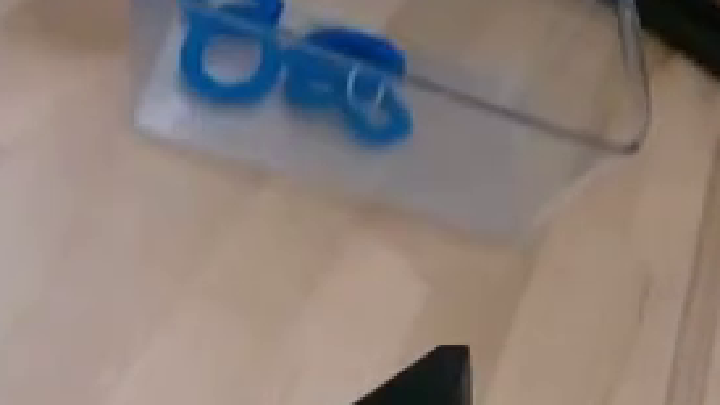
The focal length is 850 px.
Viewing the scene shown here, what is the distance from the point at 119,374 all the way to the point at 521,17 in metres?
0.368

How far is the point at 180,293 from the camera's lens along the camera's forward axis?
38.1 cm

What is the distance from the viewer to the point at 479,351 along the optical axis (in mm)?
412

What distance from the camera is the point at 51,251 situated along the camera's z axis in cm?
37.4

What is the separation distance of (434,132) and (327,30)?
0.373 feet

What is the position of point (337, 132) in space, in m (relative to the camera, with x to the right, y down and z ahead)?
(-0.009, -0.035, 0.440)

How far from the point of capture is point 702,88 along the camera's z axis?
0.619 metres

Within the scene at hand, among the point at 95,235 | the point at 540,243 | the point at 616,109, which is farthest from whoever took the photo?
the point at 616,109

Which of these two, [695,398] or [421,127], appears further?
[695,398]

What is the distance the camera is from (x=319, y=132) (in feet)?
1.482

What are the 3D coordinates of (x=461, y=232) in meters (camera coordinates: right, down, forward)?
(0.055, 0.016, 0.454)

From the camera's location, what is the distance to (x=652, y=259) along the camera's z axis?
0.492 meters

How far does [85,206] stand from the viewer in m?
0.392

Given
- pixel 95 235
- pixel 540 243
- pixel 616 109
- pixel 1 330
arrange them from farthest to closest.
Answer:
pixel 616 109
pixel 540 243
pixel 95 235
pixel 1 330

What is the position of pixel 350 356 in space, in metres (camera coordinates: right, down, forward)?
(-0.003, 0.069, 0.389)

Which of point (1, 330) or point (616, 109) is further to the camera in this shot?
point (616, 109)

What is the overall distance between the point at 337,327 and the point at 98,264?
0.339 ft

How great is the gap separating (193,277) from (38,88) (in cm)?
11.6

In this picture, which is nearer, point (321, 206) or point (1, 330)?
point (1, 330)

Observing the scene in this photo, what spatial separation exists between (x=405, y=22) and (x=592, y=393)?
25.7 cm

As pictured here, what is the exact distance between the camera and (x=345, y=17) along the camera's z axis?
523 mm

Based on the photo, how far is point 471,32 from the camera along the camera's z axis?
557 mm

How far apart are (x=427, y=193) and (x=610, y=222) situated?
0.423ft
